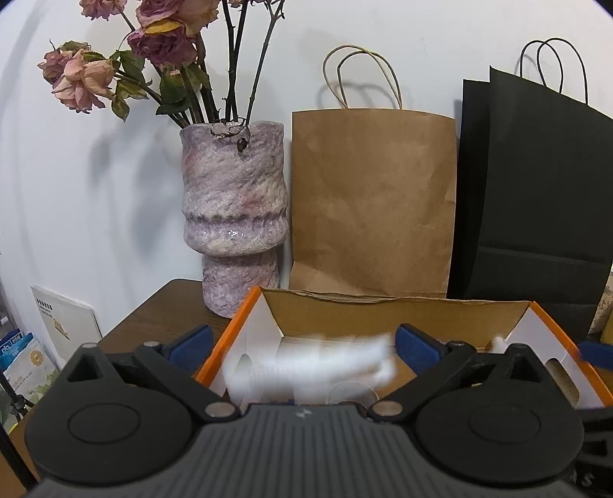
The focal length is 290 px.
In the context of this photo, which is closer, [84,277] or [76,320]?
[84,277]

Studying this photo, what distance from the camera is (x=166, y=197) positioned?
44.3 centimetres

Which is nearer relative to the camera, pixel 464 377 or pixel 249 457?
pixel 249 457

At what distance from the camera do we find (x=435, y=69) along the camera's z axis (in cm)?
29.8

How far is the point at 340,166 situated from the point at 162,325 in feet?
0.991

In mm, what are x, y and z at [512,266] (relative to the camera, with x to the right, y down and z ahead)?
(236, 12, 264)

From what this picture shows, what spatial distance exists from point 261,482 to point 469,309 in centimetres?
30.3

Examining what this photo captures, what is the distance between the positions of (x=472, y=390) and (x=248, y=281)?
305 mm

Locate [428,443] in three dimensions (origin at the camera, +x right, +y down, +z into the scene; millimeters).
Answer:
(25, 38, 45)

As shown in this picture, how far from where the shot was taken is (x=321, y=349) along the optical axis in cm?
30.4

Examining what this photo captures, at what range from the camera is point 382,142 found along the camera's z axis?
0.301m

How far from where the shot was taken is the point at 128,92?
9.24 inches

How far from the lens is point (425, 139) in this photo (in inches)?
11.37

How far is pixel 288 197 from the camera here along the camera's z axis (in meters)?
0.370

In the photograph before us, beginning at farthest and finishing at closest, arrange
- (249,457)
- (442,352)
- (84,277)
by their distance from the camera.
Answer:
(84,277) → (442,352) → (249,457)

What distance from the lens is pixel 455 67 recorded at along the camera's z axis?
0.950ft

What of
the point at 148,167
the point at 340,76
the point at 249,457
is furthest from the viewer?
the point at 148,167

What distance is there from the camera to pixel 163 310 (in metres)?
0.368

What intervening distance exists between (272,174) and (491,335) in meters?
0.321

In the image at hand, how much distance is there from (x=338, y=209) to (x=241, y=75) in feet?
0.805

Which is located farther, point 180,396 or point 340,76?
point 340,76

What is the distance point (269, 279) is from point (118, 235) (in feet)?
1.205

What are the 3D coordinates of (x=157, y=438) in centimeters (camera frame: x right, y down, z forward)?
(-3.0, 3.7, 4.4)
